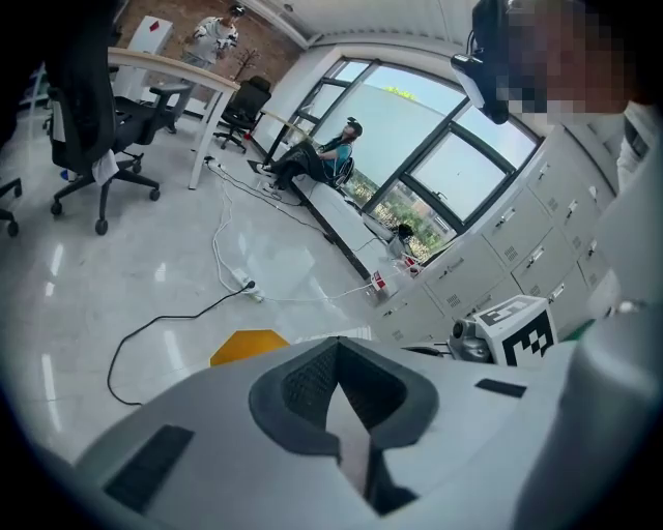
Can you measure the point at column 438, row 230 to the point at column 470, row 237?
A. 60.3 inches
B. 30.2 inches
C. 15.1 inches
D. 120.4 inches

B

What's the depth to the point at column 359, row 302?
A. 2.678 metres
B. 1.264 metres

B

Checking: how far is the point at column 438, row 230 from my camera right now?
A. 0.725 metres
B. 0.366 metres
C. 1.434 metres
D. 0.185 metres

C

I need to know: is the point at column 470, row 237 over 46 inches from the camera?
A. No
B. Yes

A

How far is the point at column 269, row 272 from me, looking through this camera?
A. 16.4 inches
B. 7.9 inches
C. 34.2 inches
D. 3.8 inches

C

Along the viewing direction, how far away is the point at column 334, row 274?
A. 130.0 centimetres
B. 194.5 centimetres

A

